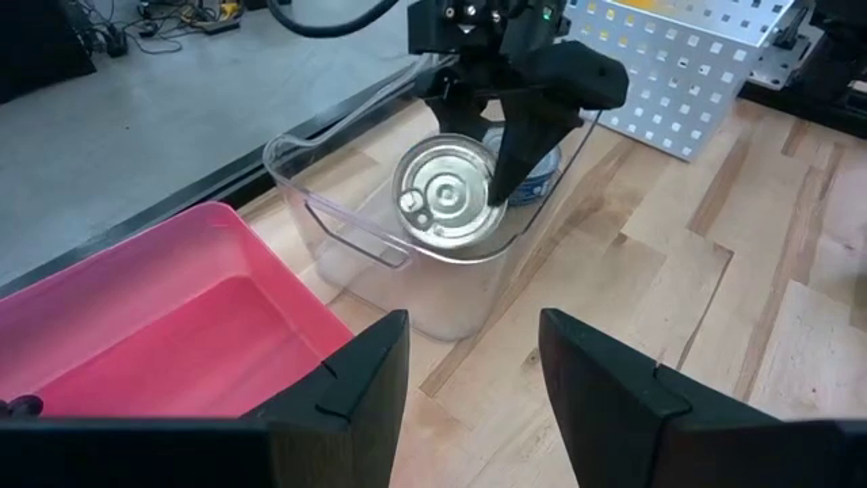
**Question:** What is the distance that the fingertips are from the tin can at (443, 174)? No need to be exact. Reply in plain English.
**Answer:** 23 centimeters from the fingertips.

**Question:** Project the fingertip-to-pink tray at (176, 327) vector onto the approach axis: how long is it? No need to be exact. Reply in plain English.
**Answer:** I'd say 17 centimeters.

**Question:** The pink tray at (176, 327), left of the hand or right of it? Reply in plain English.
**Answer:** Left for the pink tray at (176, 327).

